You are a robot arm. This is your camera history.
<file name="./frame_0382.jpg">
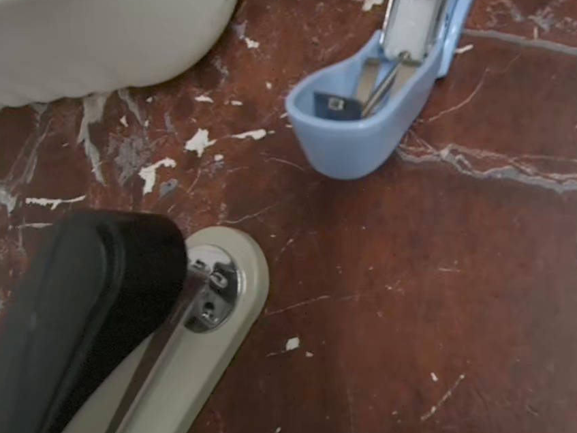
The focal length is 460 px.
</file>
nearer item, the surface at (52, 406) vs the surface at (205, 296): the surface at (52, 406)
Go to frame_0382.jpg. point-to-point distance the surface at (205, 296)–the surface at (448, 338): 8.2 cm
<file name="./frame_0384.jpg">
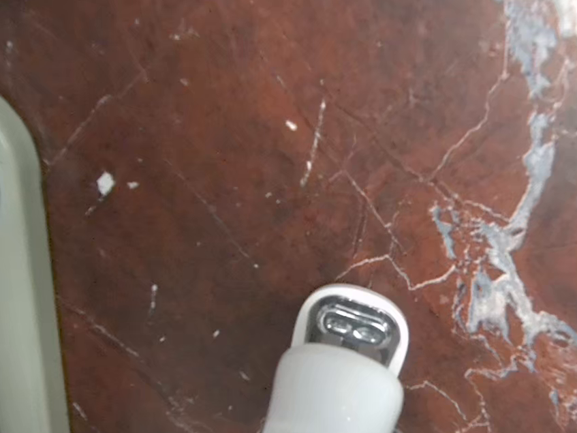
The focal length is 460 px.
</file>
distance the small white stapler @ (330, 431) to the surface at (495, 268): 5.4 cm
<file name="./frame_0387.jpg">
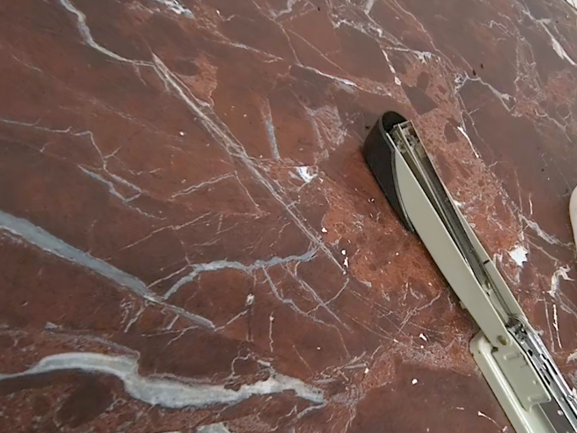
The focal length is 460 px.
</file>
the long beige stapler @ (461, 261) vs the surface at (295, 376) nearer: the surface at (295, 376)
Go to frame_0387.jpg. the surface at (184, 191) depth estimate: 23.3 cm
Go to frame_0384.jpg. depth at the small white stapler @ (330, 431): 8.2 cm
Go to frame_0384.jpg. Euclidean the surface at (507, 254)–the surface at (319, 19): 6.5 cm
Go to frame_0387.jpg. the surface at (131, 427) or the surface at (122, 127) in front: the surface at (131, 427)
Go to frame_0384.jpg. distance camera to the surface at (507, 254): 10.2 cm
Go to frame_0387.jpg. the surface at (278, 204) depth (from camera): 25.1 cm
